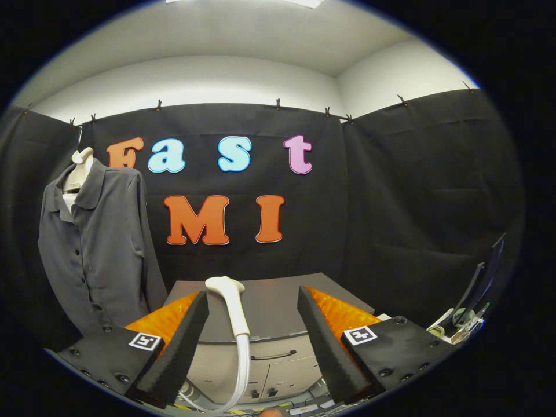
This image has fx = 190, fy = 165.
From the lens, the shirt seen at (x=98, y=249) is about 31.5 centimetres away.
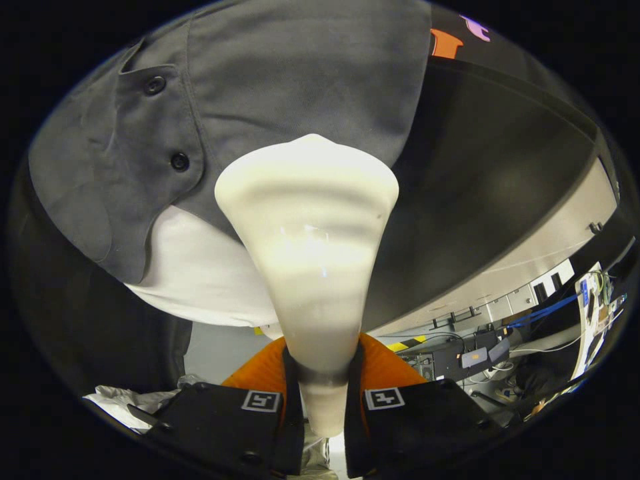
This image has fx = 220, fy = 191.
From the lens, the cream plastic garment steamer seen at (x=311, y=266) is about 11.0 centimetres away.
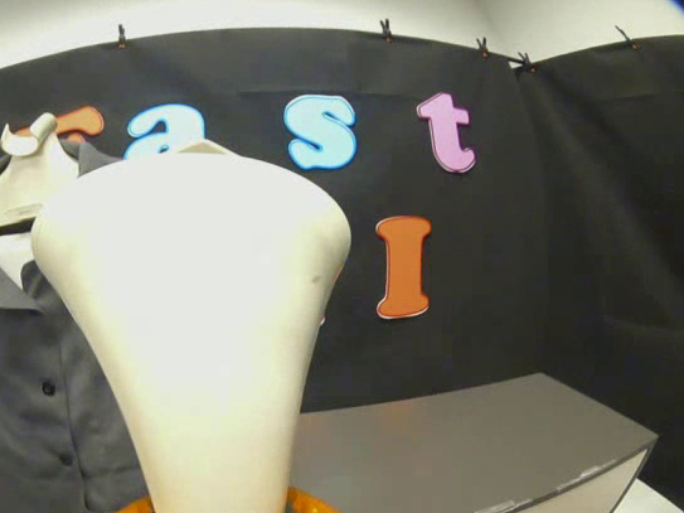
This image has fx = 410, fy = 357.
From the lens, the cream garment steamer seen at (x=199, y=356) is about 9.7 centimetres away.
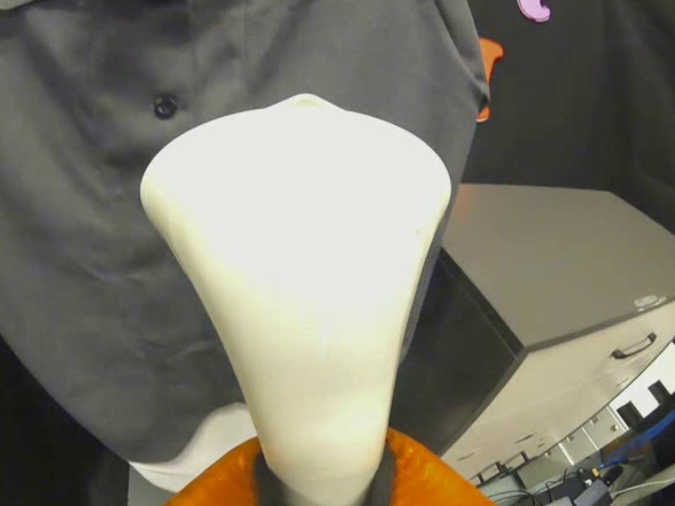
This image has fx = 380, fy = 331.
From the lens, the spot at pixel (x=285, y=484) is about 9.8 centimetres away.
